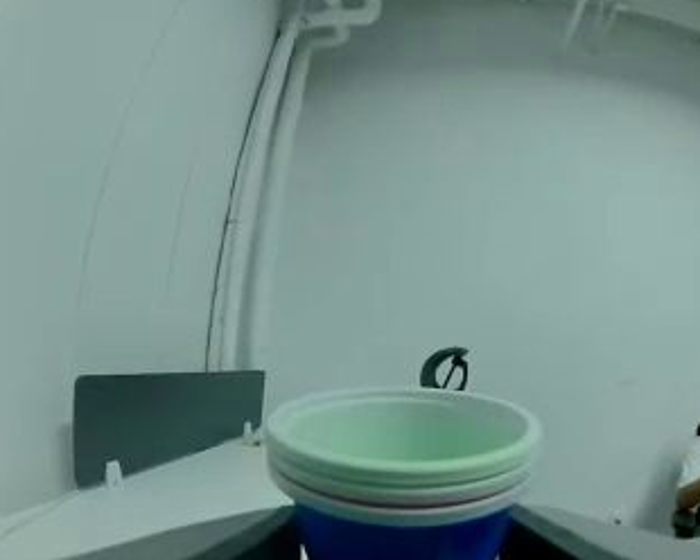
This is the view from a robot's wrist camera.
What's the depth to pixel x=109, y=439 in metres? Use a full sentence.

In this image, the depth of pixel x=109, y=439 is roughly 0.64 m.

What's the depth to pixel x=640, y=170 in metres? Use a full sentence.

In this image, the depth of pixel x=640, y=170 is roughly 1.41 m.

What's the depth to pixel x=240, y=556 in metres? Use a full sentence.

In this image, the depth of pixel x=240, y=556 is roughly 0.07 m.

